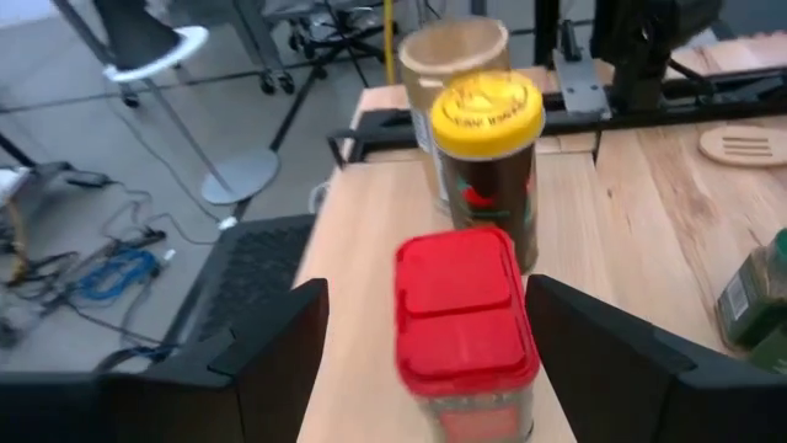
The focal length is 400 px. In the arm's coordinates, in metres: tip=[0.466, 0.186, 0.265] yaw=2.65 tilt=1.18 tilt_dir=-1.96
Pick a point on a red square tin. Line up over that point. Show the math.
Red square tin: at (465, 323)
Spot straight below the gripper: (452, 355)
Offset right in the picture ≈ 0.006 m
Offset up in the picture ≈ 0.011 m
Picture right, in the arm's axes = (cos(yaw), sin(yaw)) = (cos(2.65), sin(2.65)) = (-0.882, 0.472)
Picture up, in the arm's axes = (-sin(yaw), cos(yaw)) = (-0.472, -0.882)
Move = offset right × picture right + offset up × picture up = 0.006 × (-0.882, 0.472) + 0.011 × (-0.472, -0.882) = (-0.010, -0.007) m
Goal = tip + move = (0.466, 0.186) + (-0.010, -0.007) = (0.456, 0.179) m
Distance to move = √((-0.010)² + (-0.007)²) = 0.012 m
Lined up before moving (within 0.02 m)? 0.012 < 0.02, so yes
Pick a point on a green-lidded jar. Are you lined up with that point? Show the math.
Green-lidded jar: at (756, 302)
Spot straight below the gripper: (452, 355)
Offset right in the picture ≈ 0.199 m
Offset up in the picture ≈ 0.096 m
Picture right, in the arm's axes = (cos(yaw), sin(yaw)) = (cos(2.65), sin(2.65)) = (-0.882, 0.472)
Picture up, in the arm's axes = (-sin(yaw), cos(yaw)) = (-0.472, -0.882)
Move = offset right × picture right + offset up × picture up = 0.199 × (-0.882, 0.472) + 0.096 × (-0.472, -0.882) = (-0.221, 0.009) m
Goal = tip + move = (0.466, 0.186) + (-0.221, 0.009) = (0.245, 0.195) m
Distance to move = √((-0.221)² + 0.009²) = 0.221 m
Lined up (within 0.02 m)? 0.221 ≥ 0.02, so no
